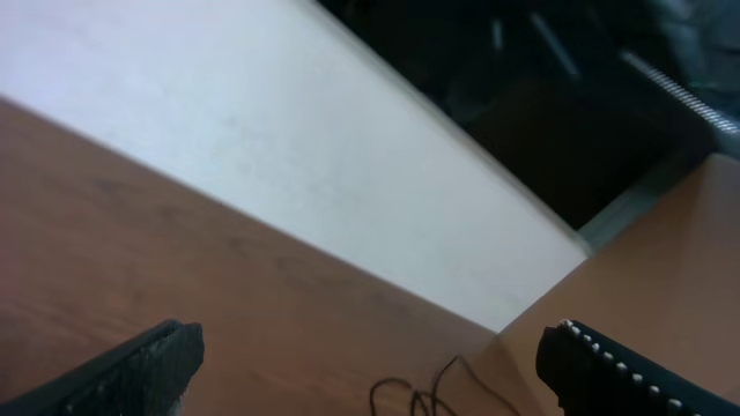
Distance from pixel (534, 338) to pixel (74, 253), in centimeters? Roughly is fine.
108
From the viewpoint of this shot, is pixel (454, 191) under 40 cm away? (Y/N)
N
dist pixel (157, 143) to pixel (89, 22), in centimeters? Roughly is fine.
18
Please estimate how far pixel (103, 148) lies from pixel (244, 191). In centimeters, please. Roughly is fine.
22
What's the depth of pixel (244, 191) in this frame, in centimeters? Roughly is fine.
69
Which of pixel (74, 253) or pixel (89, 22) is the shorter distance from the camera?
pixel (74, 253)
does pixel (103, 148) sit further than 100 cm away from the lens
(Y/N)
N
